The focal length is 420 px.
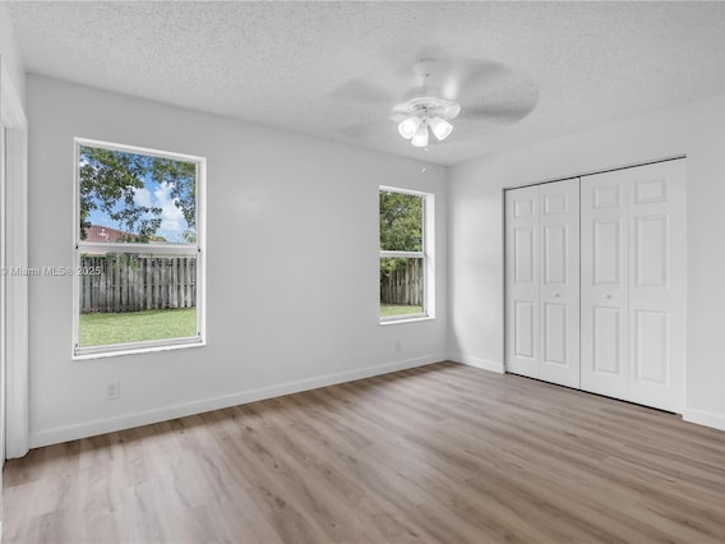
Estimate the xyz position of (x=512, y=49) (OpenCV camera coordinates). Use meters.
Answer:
(0.90, -1.35, 2.56)

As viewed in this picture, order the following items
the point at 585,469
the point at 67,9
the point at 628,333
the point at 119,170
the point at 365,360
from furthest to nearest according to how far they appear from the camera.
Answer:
the point at 365,360
the point at 628,333
the point at 119,170
the point at 585,469
the point at 67,9

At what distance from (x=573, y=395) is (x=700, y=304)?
1.32 metres

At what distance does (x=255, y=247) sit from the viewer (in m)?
3.77

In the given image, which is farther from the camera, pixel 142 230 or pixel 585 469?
pixel 142 230

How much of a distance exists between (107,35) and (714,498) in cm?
420

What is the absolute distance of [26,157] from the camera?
8.69 feet

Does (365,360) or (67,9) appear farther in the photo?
(365,360)

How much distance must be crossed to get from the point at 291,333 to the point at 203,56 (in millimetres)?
2451

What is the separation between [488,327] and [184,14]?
13.9ft

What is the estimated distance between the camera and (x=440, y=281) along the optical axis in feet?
17.6

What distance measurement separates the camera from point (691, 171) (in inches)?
135

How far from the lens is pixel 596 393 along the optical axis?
13.5 feet

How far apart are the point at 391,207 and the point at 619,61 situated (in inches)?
105

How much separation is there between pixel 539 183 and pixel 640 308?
157cm

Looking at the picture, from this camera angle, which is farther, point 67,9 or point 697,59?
point 697,59

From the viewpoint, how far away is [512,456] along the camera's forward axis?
276 centimetres

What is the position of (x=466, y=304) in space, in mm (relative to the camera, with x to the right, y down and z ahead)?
(1291, 406, 5245)

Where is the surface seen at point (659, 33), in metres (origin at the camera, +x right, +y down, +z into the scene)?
(1.69, -1.36, 2.44)

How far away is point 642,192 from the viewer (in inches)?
150

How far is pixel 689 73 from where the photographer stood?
2940 millimetres

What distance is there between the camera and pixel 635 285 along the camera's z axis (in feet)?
12.6

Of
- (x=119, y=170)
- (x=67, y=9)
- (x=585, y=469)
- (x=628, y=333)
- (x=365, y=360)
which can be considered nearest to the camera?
(x=67, y=9)
